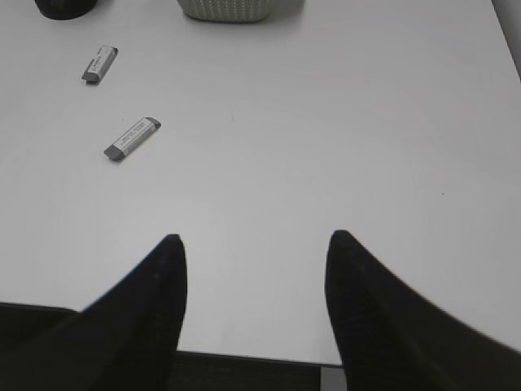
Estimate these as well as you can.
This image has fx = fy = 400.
The z-distance from the camera to the pen holder at pixel [229, 11] is 49 centimetres.
The off-center distance of the pen holder at pixel [229, 11] from the gripper centerline is 3 centimetres to the left.
The TCP reaches the eraser at pixel [102, 61] after a tool-frame translation of 17 centimetres to the left, 1 centimetre up and 38 centimetres forward.
